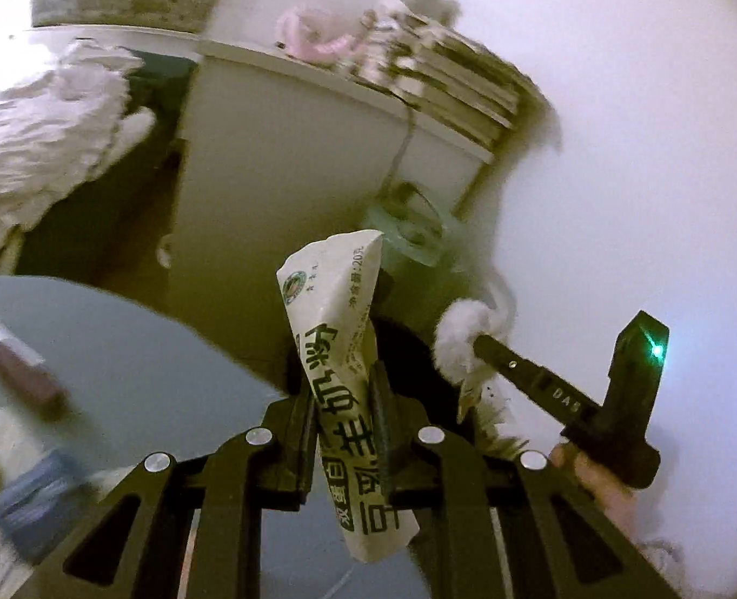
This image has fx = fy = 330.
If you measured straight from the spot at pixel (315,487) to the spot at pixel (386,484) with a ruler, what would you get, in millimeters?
roughly 158 millimeters

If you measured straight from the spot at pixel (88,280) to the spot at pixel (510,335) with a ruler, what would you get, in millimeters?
roughly 978 millimeters

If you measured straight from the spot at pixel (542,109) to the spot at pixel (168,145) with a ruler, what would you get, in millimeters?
roughly 1350 millimeters

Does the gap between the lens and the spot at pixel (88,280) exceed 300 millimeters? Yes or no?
yes

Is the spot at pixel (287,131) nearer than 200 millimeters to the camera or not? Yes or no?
no

